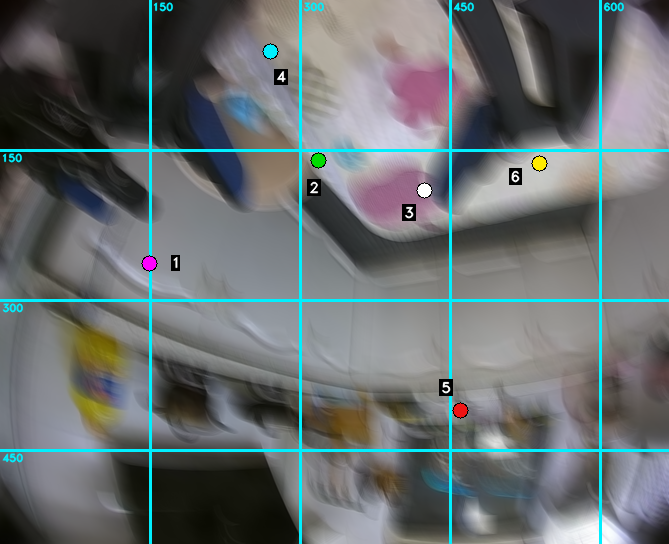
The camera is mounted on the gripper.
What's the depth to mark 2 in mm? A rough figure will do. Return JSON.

{"value_mm": 326}

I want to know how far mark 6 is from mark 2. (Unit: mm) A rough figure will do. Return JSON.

{"value_mm": 308}

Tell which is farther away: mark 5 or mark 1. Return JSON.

{"value": "mark 5"}

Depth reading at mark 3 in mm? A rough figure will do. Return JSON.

{"value_mm": 356}

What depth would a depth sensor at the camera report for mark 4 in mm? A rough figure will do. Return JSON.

{"value_mm": 190}

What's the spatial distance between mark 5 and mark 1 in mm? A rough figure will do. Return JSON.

{"value_mm": 1718}

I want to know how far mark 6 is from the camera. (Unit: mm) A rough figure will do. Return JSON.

{"value_mm": 260}

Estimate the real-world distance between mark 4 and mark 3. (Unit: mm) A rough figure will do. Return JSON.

{"value_mm": 274}

